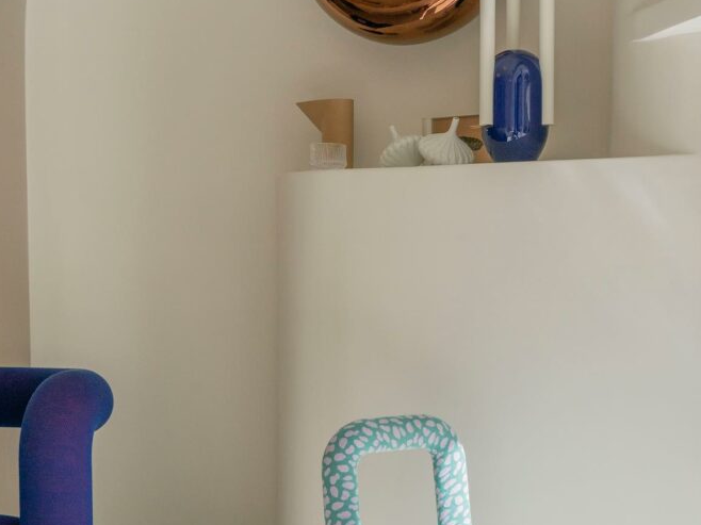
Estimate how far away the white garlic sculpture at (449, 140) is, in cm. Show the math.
Edges: (422, 163), (468, 144)
Physical span ~ 10.0 cm
Span in pixels = sqrt((468 - 422)**2 + (163 - 144)**2) = 50 px
Focal length ~ 1060 px
Depth = focal length * physical span / span in pixels = 1060 * 10.0 / 50 = 212.0 cm
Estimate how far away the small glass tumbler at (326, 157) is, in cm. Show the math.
Edges: (310, 155), (347, 155)
Physical span ~ 8.4 cm
Span in pixels = 347 - 310 = 37 px
Depth = focal length * physical span / span in pixels = 1060 * 8.4 / 37 = 240.6 cm
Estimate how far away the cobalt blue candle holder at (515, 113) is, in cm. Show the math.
Edges: (515, 49), (515, 162)
Physical span ~ 21.9 cm
Span in pixels = 162 - 49 = 113 px
Depth = focal length * physical span / span in pixels = 1060 * 21.9 / 113 = 205.4 cm
